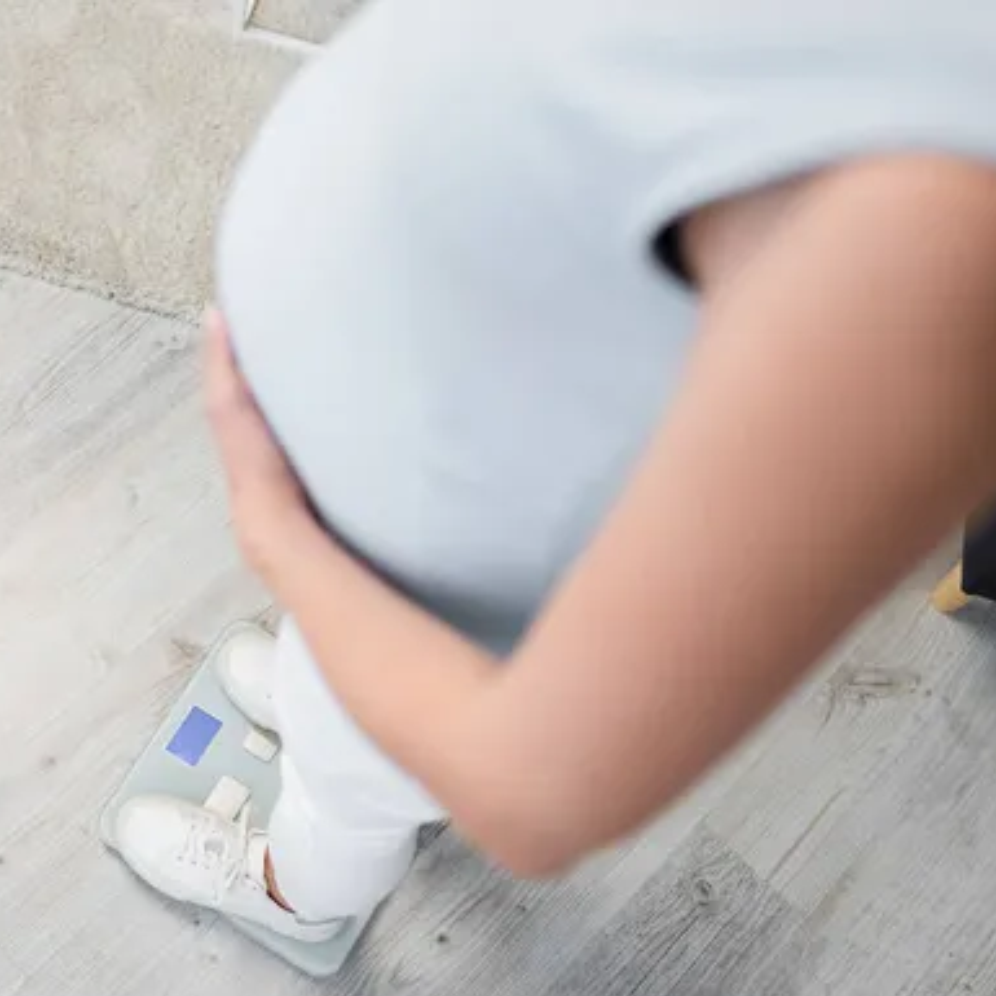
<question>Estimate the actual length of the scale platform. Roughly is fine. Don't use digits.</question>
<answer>one foot</answer>
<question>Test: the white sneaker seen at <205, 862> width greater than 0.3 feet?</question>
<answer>yep</answer>
